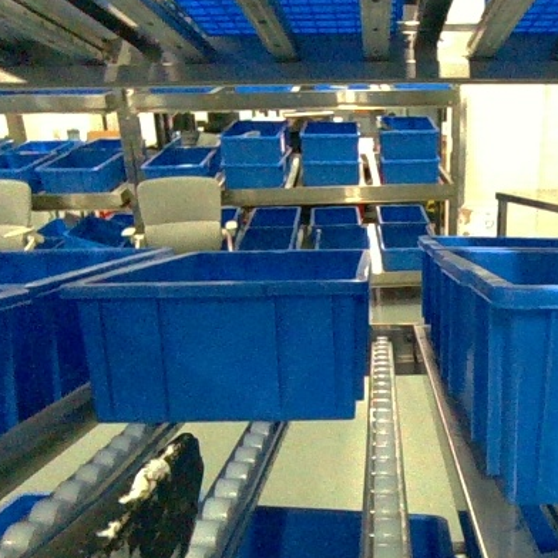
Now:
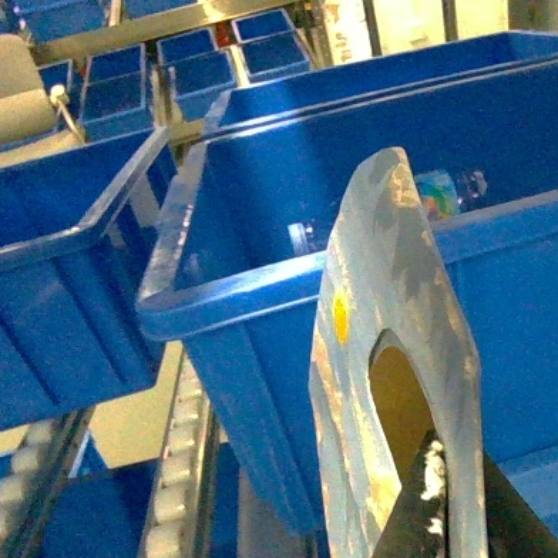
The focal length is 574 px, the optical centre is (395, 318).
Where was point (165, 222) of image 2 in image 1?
[464, 271]
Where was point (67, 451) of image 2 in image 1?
[274, 450]
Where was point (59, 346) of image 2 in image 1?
[303, 363]
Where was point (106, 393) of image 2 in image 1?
[316, 413]
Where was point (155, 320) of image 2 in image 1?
[511, 295]
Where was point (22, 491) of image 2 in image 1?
[254, 459]
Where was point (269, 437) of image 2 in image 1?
[536, 404]
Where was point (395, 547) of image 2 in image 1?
on the gripper
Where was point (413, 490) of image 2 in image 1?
on the gripper
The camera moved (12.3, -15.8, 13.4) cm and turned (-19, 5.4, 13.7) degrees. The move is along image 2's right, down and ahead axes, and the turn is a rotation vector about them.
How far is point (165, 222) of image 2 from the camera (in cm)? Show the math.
Same point in image 1: (464, 271)
Lens distortion: small
Corrected for the turn = (464, 271) rotated by (19, -5.4, -13.7) degrees = (375, 59)
Disparity in x = 375 − 165 = 210 px
Pixels from centre = 375 − 395 = -20 px
Depth = (focal length × move right − pixels from centre × move ahead) / disparity = (574 × 12.3 − (-20) × 13.4) / 210 = (7060.2 − (-268)) / 210 = 7328.2 / 210 = 34.9 cm
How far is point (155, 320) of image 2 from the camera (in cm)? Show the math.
Same point in image 1: (511, 295)
Lens distortion: small
Corrected for the turn = (511, 295) rotated by (19, -5.4, -13.7) degrees = (429, 75)
Disparity in x = 429 − 155 = 274 px
Pixels from centre = 429 − 395 = 34 px
Depth = (focal length × move right − pixels from centre × move ahead) / disparity = (574 × 12.3 − 34 × 13.4) / 274 = (7060.2 − 455.6) / 274 = 6604.6 / 274 = 24.1 cm
